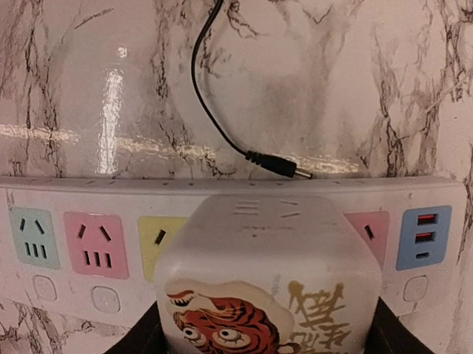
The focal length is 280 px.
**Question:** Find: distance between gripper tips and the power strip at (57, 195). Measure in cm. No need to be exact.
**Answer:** 10 cm, roughly.

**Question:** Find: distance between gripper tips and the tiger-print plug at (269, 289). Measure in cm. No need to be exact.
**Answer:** 4 cm, roughly.

